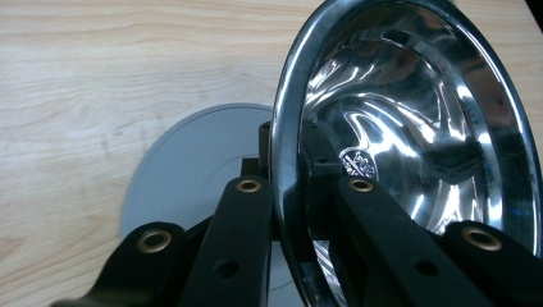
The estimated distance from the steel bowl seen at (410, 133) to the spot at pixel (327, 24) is 7.9 cm.
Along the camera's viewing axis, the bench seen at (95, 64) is 16.8 cm out.
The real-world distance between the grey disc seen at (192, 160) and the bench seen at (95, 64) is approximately 8.4 cm.
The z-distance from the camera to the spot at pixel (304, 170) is 8.0 cm.
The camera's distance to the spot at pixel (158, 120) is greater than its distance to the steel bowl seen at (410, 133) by 3.5 cm.
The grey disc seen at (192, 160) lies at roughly 17.2 cm from the camera.
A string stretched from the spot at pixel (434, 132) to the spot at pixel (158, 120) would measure 15.6 cm.
